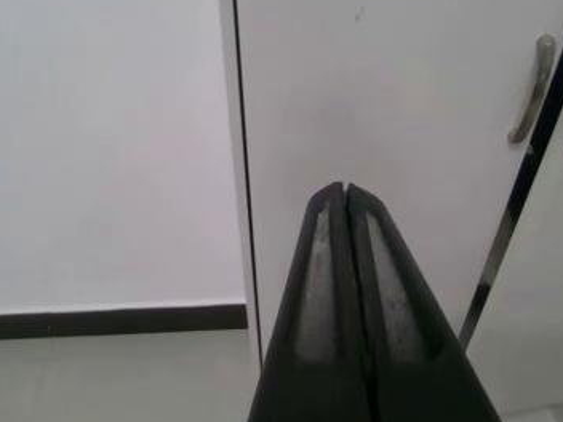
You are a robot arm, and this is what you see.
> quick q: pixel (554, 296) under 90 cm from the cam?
yes
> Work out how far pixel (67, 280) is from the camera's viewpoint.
roughly 82.4 cm
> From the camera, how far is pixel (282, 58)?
roughly 33.5 cm
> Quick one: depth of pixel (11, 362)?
roughly 87.5 cm
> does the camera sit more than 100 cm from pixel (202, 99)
no
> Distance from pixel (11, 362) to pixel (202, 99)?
roughly 57.5 cm
